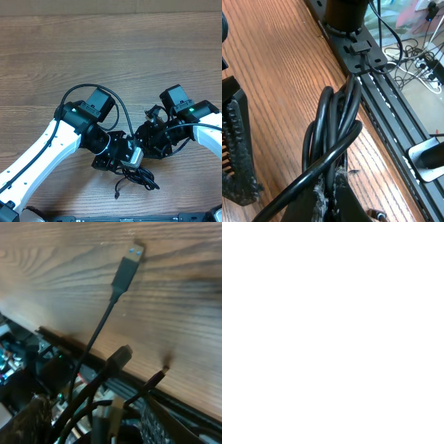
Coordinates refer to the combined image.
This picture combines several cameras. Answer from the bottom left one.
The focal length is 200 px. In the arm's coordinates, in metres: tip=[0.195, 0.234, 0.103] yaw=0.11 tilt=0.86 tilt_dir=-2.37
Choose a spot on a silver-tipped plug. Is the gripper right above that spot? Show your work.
Silver-tipped plug: at (131, 258)
Where the gripper would land: (204, 290)
Error right in the picture ≈ -0.064 m
Error up in the picture ≈ -0.001 m
Picture right, in the arm's axes = (cos(yaw), sin(yaw)) = (cos(0.11), sin(0.11)) = (0.994, 0.110)
Picture up, in the arm's axes = (-sin(yaw), cos(yaw)) = (-0.110, 0.994)
Move = error right × picture right + error up × picture up = -0.064 × (0.994, 0.110) + (-0.001) × (-0.110, 0.994) = (-0.064, -0.008) m
Goal = tip + move = (0.195, 0.234) + (-0.064, -0.008) = (0.131, 0.226) m
Distance to move = √((-0.064)² + (-0.008)²) = 0.064 m
Lined up (within 0.02 m)? 0.064 ≥ 0.02, so no
